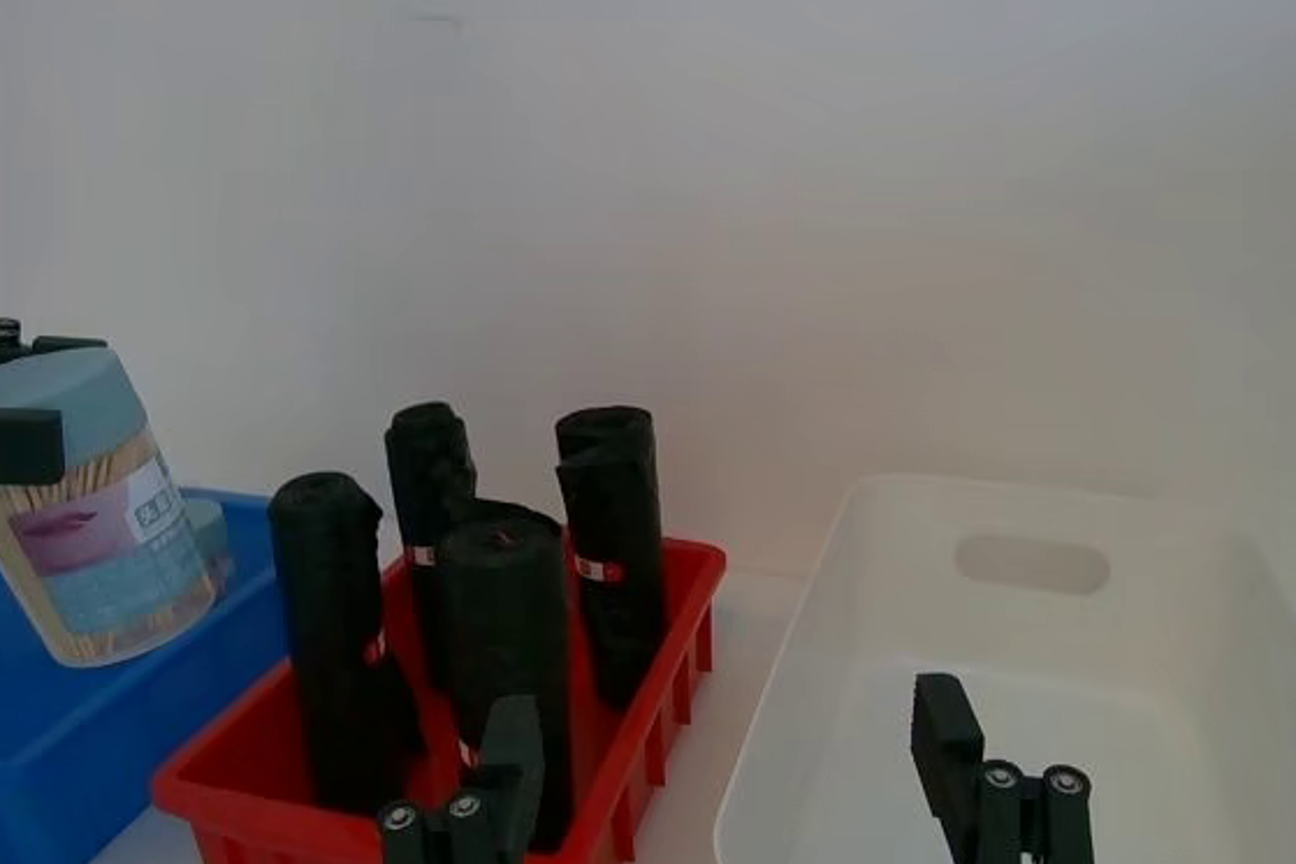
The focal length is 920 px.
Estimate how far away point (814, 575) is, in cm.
39.5
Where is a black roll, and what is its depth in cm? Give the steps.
Position in the image: (362, 730)
Endpoints: (290, 653), (381, 637)
Apparent size = √((381 − 290)² + (653 − 637)²) = 92 px
True size ≈ 3.7 cm
Depth = focal length × true size ÷ apparent size = 920 × 3.7 ÷ 92 = 37.0 cm
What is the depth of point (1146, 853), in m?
0.388
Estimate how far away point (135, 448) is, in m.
0.249
